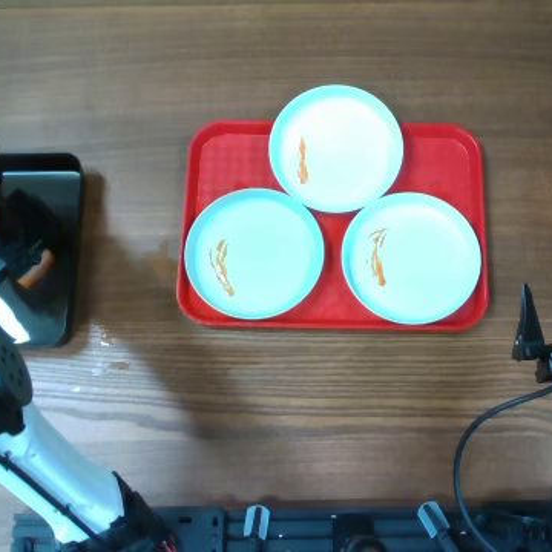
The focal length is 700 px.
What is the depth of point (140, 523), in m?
0.703
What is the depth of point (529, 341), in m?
0.691
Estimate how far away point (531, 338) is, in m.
0.692
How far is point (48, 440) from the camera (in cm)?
59.0
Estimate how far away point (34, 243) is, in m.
0.842
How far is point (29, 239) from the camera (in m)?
0.842
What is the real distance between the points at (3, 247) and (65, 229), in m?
0.092
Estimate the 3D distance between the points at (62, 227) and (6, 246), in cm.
8.8
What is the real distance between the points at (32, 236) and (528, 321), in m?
0.581
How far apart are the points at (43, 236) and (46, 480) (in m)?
0.355
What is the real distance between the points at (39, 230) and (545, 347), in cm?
59.6
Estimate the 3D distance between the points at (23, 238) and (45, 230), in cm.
3.2
